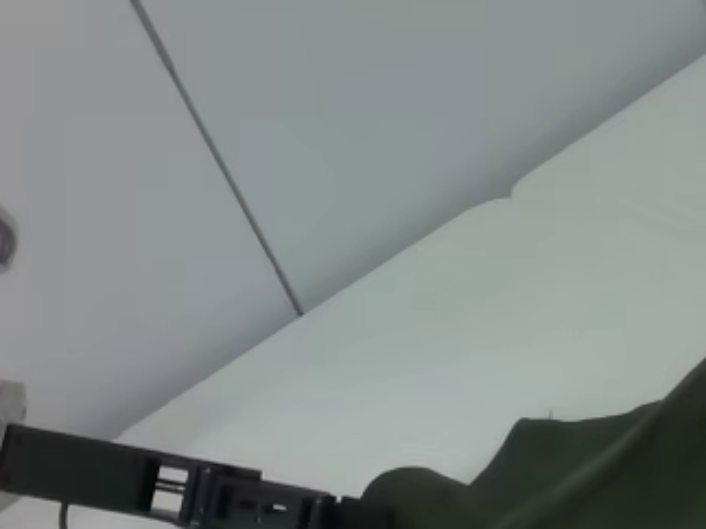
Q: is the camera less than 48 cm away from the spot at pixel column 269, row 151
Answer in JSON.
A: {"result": false}
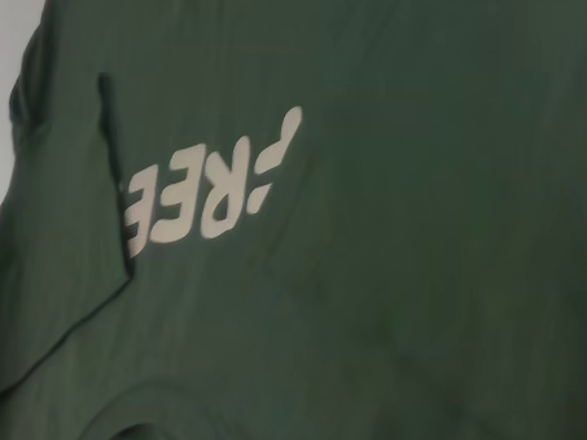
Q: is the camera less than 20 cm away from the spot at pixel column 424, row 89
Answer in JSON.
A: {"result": false}
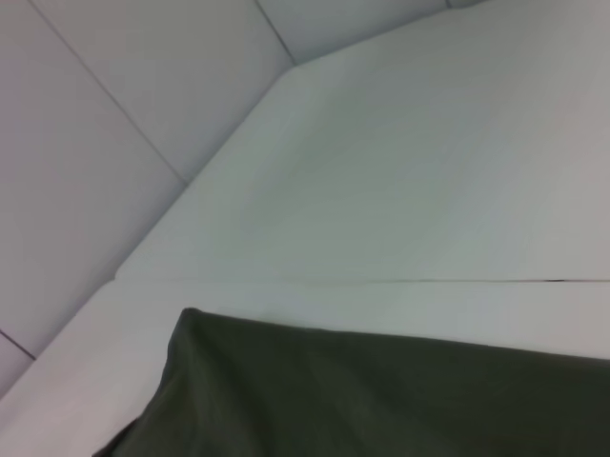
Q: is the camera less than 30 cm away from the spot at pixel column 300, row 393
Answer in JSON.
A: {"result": false}
